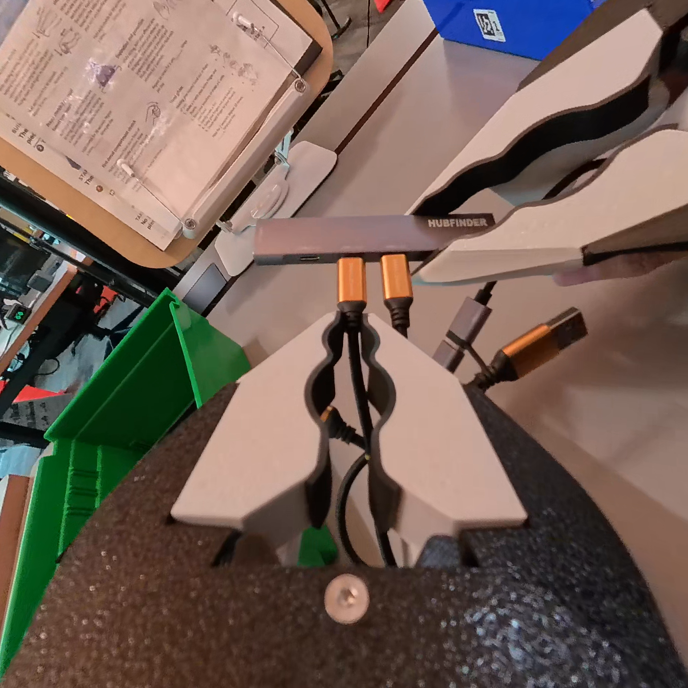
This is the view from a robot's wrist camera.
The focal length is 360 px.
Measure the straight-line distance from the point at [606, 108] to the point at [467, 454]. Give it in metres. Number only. 0.13
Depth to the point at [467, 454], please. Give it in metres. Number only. 0.08
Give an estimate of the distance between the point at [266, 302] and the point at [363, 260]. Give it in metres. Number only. 0.30
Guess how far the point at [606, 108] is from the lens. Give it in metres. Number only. 0.12
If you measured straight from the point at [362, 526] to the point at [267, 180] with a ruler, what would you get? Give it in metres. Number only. 0.55
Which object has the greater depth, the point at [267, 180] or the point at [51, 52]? point at [267, 180]
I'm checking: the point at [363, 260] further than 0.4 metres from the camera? No.
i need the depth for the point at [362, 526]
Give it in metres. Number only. 0.23
